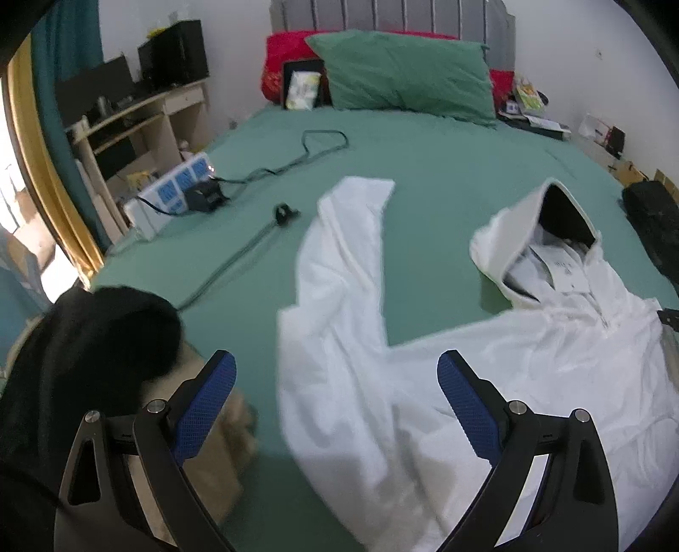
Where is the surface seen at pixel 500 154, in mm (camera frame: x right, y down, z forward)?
(410, -310, 512)

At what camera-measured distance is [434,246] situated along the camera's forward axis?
0.287 m

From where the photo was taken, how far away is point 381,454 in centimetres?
14.3

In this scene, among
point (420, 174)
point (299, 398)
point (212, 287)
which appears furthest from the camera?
point (420, 174)

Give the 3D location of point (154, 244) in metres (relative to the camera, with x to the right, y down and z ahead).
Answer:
(-0.285, -0.052, 0.334)

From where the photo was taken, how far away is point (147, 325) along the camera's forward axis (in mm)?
126

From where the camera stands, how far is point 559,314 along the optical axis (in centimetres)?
19.3

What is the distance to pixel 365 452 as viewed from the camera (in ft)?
0.473

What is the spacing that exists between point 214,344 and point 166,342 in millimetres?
86

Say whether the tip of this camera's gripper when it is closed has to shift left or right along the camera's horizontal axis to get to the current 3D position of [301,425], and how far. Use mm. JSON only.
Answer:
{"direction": "left", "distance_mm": 24}

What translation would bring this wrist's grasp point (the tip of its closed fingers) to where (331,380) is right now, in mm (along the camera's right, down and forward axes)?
(-4, 40, 50)

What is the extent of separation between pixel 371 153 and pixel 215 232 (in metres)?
0.349

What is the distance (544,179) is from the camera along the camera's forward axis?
42.6cm

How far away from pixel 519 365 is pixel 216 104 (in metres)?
1.909

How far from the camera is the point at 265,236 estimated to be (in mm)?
320

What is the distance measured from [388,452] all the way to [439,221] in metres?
0.278

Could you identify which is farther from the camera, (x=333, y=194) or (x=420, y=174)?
(x=420, y=174)

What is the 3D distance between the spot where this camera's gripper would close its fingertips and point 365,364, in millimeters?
71

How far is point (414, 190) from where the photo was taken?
1.235 ft

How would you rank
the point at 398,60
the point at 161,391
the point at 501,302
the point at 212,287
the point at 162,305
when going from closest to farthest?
1. the point at 161,391
2. the point at 162,305
3. the point at 501,302
4. the point at 212,287
5. the point at 398,60

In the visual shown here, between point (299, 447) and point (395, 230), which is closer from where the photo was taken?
point (299, 447)

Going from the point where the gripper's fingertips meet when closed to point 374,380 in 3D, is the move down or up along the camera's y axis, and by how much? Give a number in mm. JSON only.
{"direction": "down", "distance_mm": 41}

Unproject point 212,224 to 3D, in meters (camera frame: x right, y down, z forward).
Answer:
(-0.185, -0.079, 0.352)

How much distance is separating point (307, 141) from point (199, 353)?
54.9cm

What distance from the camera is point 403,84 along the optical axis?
71.1cm

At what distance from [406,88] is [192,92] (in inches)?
46.40

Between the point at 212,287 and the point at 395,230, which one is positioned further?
the point at 395,230
